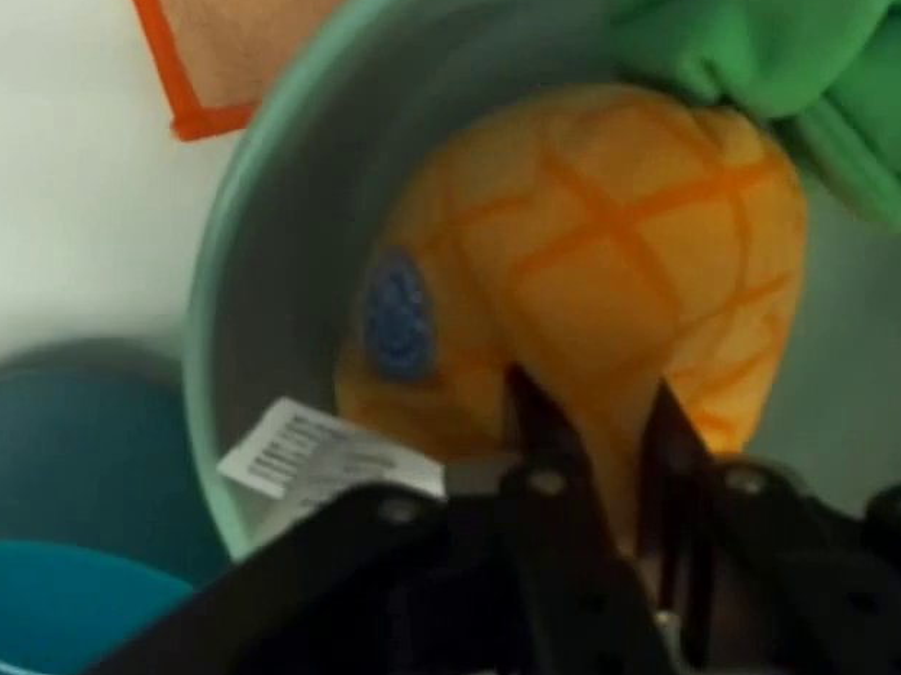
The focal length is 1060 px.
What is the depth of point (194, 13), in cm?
22.3
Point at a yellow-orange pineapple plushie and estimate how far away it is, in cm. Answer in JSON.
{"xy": [587, 257], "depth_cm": 15.6}
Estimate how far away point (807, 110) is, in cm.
16.6
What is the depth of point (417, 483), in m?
0.156
